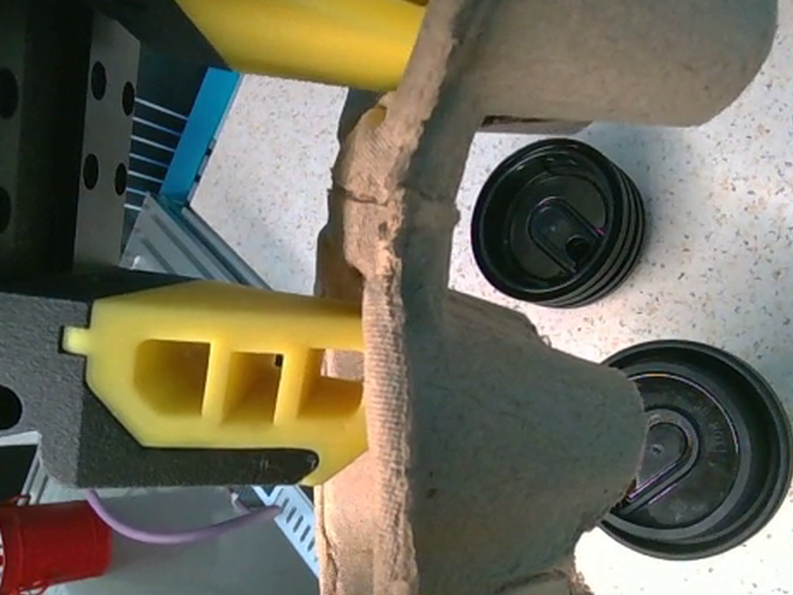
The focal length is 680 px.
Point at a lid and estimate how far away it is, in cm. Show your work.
Pixel: (712, 480)
Edges: (695, 558), (700, 346)
Apparent span = √((700 - 695)² + (558 - 346)²) = 212 px
True span ≈ 8.3 cm
Distance = focal length · true span / apparent span = 680 · 8.3 / 212 = 26.6 cm
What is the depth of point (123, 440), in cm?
9.2
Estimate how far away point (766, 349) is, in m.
0.347
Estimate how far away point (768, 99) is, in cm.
35.1
